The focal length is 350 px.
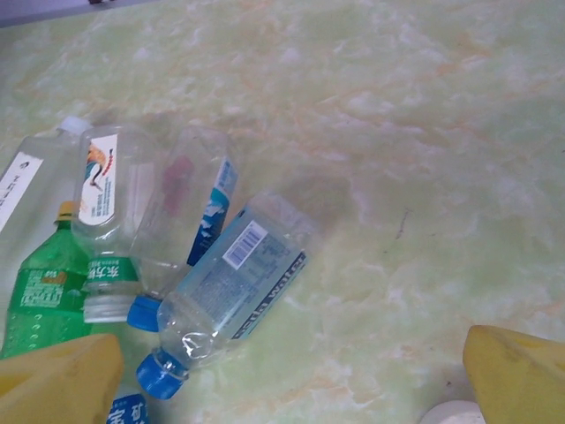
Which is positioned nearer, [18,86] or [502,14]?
[502,14]

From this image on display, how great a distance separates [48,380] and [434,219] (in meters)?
0.26

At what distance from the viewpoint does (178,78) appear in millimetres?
378

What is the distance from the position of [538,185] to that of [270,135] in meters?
0.22

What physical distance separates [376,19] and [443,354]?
12.35 inches

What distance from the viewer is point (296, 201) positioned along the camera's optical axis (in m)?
0.30

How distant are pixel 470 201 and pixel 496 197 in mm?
19

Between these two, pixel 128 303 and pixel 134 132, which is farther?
pixel 134 132

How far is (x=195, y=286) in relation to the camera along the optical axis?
0.763 feet

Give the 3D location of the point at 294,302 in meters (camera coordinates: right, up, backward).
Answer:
(0.007, -0.071, -0.270)

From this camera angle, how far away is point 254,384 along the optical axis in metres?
0.26

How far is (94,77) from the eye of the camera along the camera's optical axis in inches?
16.09

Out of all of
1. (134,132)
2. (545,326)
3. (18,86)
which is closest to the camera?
(545,326)

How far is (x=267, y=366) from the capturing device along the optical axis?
0.849 feet

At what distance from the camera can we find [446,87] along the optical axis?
30.4 cm

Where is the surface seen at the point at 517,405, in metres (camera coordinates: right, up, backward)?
(0.050, -0.041, -0.072)

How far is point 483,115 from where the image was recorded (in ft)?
0.94

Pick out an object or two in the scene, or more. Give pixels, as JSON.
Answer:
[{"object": "clear blue-capped bottle", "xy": [229, 282]}]
